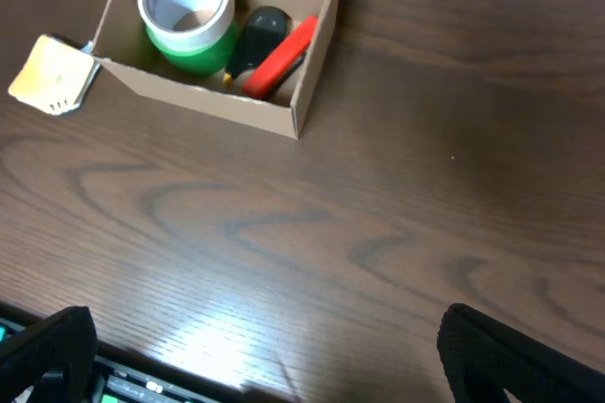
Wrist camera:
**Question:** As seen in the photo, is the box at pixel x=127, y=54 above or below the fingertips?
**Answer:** Above.

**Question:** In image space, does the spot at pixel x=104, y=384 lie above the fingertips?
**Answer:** No.

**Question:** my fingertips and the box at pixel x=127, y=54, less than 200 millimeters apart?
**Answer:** No.

